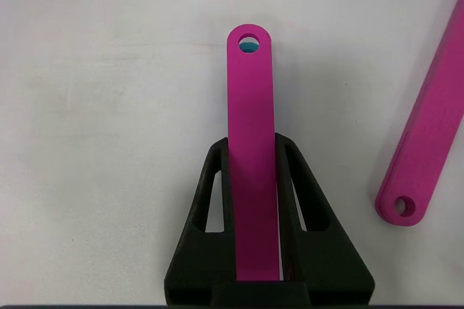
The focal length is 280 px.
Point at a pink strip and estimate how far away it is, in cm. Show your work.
Pixel: (250, 107)
Opposite edges: (229, 153), (274, 152)
Size in pixels = √((274 - 229)² + (153 - 152)²) = 45 px
Actual size ≈ 1.9 cm
Distance = focal length · actual size / size in pixels = 280 · 1.9 / 45 = 11.8 cm
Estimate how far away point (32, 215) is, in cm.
13.9
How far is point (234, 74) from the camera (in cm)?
12.3
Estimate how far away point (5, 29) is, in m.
0.156
